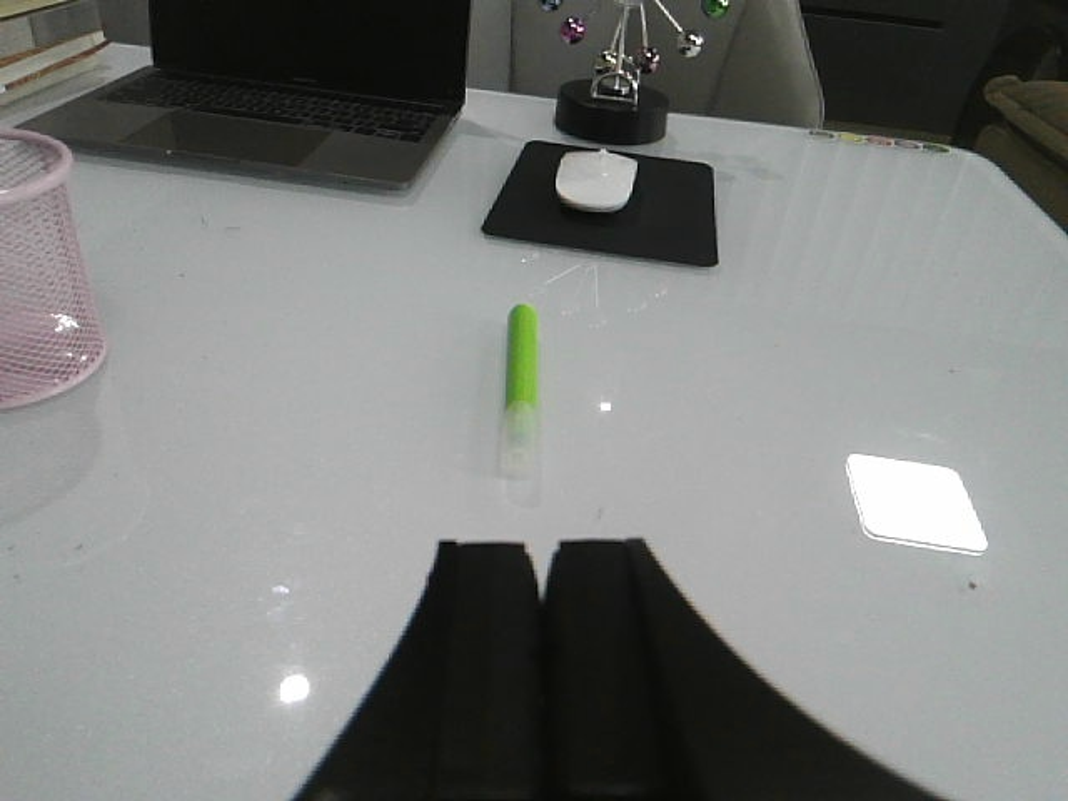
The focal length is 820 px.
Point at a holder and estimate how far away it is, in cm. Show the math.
Location: (35, 266)
Endpoints: (52, 139), (52, 396)
Apparent span = 396 − 139 = 257 px
Physical span ≈ 11.5 cm
Depth = focal length × physical span ÷ apparent span = 820 × 11.5 ÷ 257 = 36.7 cm
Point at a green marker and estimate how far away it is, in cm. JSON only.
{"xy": [523, 377], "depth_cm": 40.2}
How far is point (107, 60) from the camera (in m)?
0.815
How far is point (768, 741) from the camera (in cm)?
7.5
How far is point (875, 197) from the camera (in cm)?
69.3
